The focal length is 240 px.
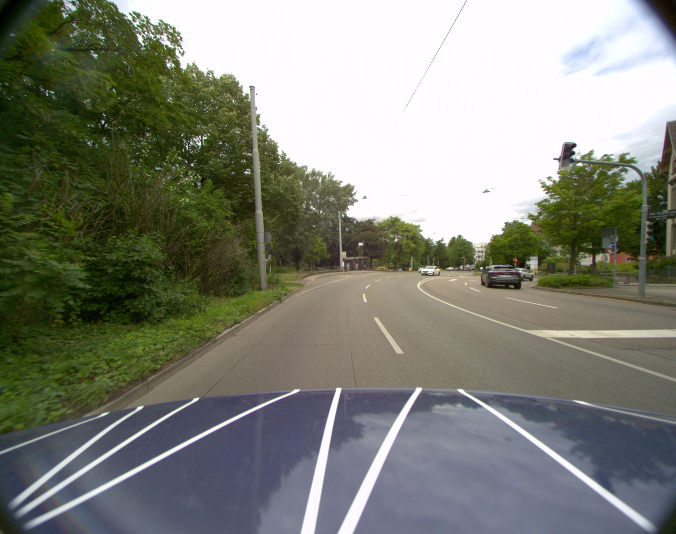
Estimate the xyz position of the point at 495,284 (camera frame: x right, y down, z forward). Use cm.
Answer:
(1043, 100, 1589)

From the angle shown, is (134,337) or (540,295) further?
(540,295)

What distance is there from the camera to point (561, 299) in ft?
37.3

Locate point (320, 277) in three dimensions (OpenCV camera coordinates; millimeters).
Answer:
(-2328, 889, 28618)

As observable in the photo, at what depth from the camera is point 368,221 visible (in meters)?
49.4

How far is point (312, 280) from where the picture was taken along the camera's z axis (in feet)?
81.3

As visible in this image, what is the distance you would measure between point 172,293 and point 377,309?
6.87 metres

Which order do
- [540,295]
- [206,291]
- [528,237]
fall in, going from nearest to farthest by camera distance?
[206,291], [540,295], [528,237]

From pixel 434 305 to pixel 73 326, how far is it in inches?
427

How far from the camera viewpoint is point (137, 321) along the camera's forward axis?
4.61 metres

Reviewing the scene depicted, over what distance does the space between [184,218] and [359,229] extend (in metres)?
44.5

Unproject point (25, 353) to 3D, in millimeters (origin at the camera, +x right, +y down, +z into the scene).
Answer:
(-4323, 1156, 3266)

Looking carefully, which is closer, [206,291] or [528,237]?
[206,291]

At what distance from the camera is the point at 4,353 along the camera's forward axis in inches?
124

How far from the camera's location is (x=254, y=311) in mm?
7680

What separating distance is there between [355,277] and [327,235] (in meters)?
20.6

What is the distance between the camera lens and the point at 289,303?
1100cm

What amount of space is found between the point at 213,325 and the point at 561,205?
20.2m

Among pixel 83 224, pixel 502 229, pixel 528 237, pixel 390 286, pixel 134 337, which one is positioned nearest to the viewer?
pixel 83 224

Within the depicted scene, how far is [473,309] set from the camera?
914 centimetres

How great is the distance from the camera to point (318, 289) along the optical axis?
16993 millimetres

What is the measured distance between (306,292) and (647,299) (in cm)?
1572

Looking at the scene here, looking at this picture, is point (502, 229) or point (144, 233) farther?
point (502, 229)
